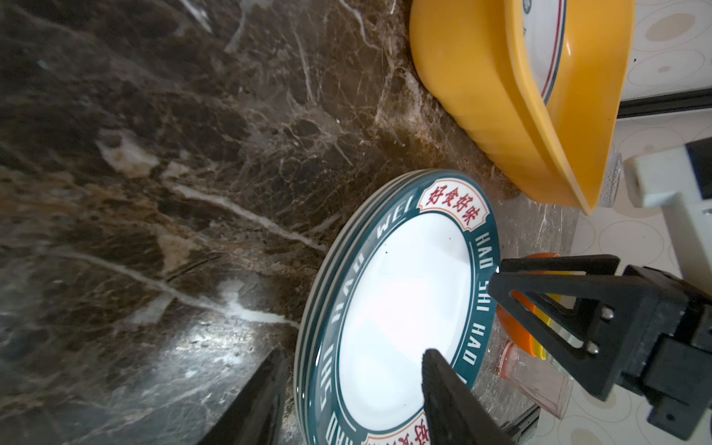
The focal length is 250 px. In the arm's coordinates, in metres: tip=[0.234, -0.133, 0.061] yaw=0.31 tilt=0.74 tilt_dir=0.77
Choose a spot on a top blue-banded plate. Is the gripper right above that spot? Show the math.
Top blue-banded plate: pixel (406, 302)
Going straight down, the gripper lands at: (319, 339)
Gap right in the image ≈ 0.089 m
Gap up in the image ≈ -0.018 m (as if seen from straight overhead; perspective puts the point's pixel above the landing spot)
Image right, in the arm's axes = (cos(yaw), sin(yaw)) = (cos(0.31), sin(0.31)) = (0.952, 0.305)
Image up, in the arm's axes = (-sin(yaw), cos(yaw)) = (-0.305, 0.952)
Move = gap right × image right + gap up × image up = 0.089 × (0.952, 0.305) + (-0.018) × (-0.305, 0.952) = (0.090, 0.010) m
Goal = tip + move = (0.234, -0.133) + (0.090, 0.010) = (0.324, -0.123) m
Distance to move = √(0.090² + 0.010²) = 0.091 m
Lined up (within 0.02 m)? 0.091 ≥ 0.02, so no
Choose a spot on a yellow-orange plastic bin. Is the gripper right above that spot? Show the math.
Yellow-orange plastic bin: pixel (547, 144)
Going straight down, the gripper lands at: (319, 339)
Gap right in the image ≈ 0.154 m
Gap up in the image ≈ 0.087 m
Image right, in the arm's axes = (cos(yaw), sin(yaw)) = (cos(0.31), sin(0.31)) = (0.952, 0.305)
Image up, in the arm's axes = (-sin(yaw), cos(yaw)) = (-0.305, 0.952)
Move = gap right × image right + gap up × image up = 0.154 × (0.952, 0.305) + 0.087 × (-0.305, 0.952) = (0.120, 0.130) m
Goal = tip + move = (0.234, -0.133) + (0.120, 0.130) = (0.354, -0.003) m
Distance to move = √(0.120² + 0.130²) = 0.177 m
Lined up (within 0.02 m)? 0.177 ≥ 0.02, so no
